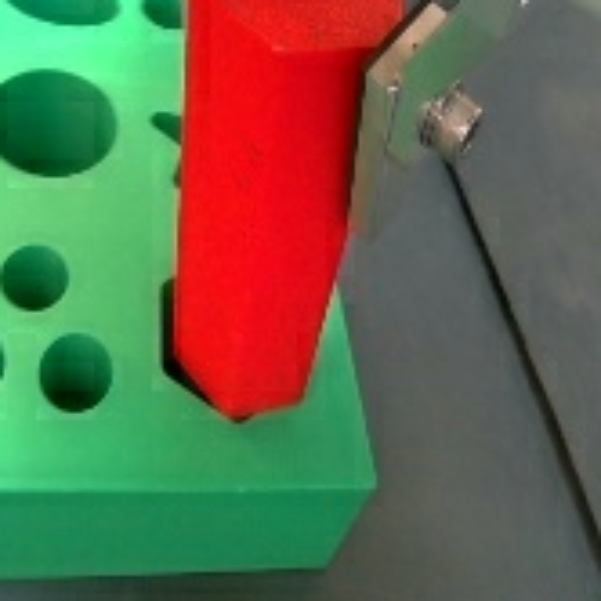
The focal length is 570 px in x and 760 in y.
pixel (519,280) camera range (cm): 31.4
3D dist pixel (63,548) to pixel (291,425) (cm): 7.6
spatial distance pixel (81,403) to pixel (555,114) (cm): 28.7
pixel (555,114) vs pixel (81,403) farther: pixel (555,114)
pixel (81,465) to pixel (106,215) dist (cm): 7.6
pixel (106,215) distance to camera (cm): 20.4
